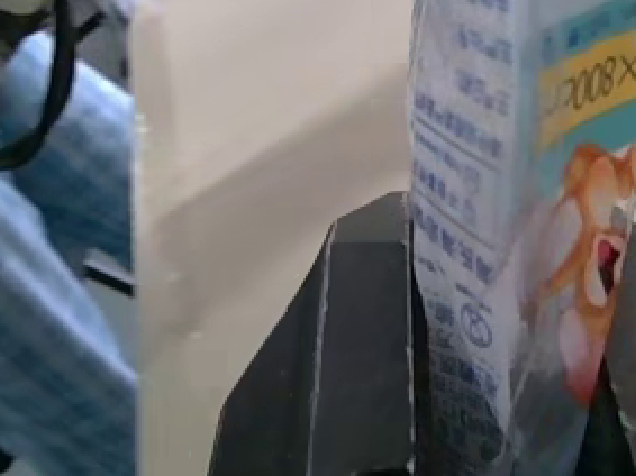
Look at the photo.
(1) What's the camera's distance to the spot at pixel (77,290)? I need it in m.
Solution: 0.831 metres
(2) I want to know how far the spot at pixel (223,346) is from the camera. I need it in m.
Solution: 0.333 metres
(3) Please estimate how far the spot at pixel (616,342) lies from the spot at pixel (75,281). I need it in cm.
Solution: 80.4 centimetres
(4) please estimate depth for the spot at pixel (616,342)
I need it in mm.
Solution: 66 millimetres
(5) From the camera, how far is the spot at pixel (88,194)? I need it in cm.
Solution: 88.6 centimetres
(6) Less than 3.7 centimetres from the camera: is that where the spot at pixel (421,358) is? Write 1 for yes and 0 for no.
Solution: 0
